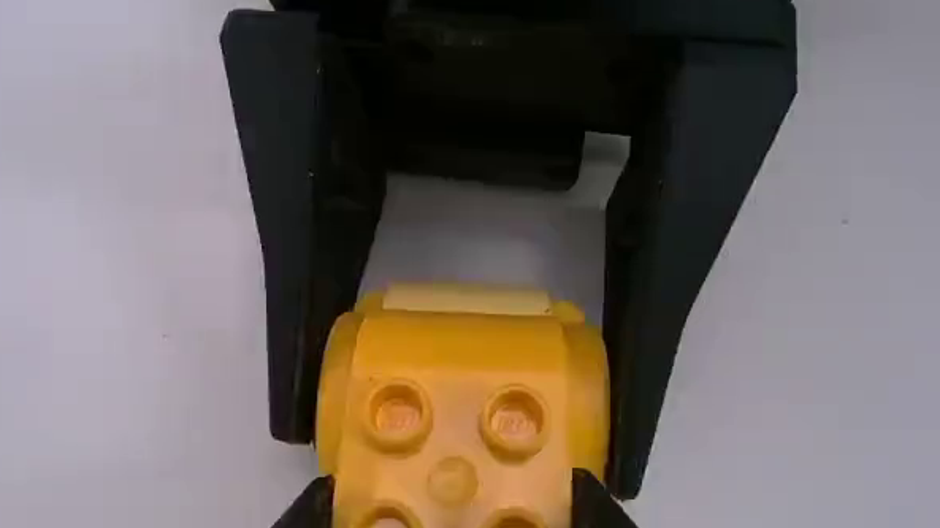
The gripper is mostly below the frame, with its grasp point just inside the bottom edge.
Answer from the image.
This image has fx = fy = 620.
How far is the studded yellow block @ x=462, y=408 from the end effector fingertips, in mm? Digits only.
16
